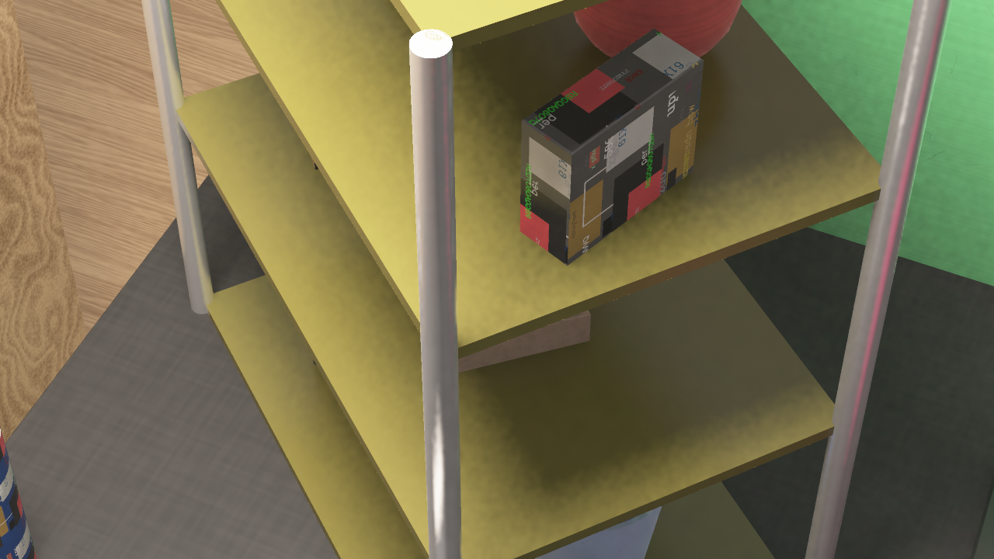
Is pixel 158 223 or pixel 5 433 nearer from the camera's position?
pixel 5 433

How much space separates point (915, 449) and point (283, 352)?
0.407m

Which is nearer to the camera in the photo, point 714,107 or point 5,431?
point 714,107

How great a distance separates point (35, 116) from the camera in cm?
177.8

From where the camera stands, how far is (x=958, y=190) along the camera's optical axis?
1376 mm

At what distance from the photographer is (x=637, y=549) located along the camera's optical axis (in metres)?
1.199

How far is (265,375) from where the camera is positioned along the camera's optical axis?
136.0 centimetres

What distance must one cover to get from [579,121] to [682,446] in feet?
0.843

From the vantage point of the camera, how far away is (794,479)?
1316 millimetres

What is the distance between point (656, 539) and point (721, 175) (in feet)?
1.179

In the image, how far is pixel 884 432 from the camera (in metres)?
1.340

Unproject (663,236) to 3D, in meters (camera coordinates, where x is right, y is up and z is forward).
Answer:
(0.075, 0.019, 0.956)

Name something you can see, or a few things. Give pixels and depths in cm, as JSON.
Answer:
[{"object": "box", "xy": [609, 145], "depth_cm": 91.0}]

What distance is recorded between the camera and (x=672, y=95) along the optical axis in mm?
927

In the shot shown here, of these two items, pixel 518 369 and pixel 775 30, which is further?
pixel 775 30

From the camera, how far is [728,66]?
3.381 ft

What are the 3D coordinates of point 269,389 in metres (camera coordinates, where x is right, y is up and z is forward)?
(-0.145, -0.070, 1.353)

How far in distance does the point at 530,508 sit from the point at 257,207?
26.0 centimetres
